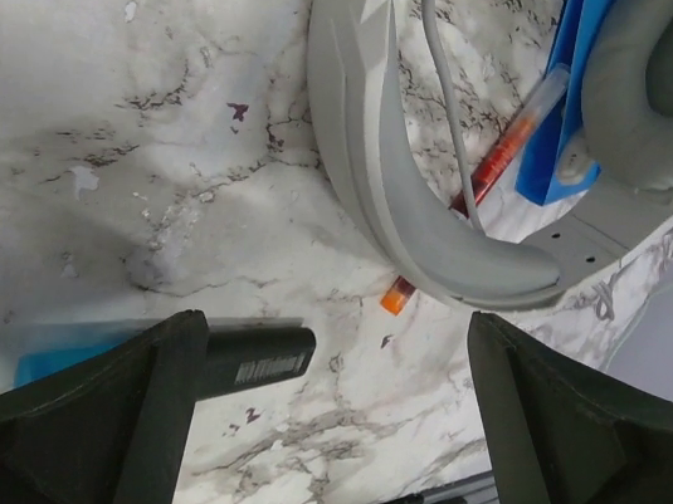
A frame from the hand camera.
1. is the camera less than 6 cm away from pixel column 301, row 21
no
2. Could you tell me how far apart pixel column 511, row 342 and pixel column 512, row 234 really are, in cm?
Roughly 19.3 cm in a straight line.
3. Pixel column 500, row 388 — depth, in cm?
Around 11.3 cm.
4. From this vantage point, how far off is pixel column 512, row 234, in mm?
The camera is 289 mm from pixel column 512, row 234.
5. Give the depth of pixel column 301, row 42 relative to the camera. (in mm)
151 mm from the camera.
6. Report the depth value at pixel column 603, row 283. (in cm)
It's about 44.2 cm away.
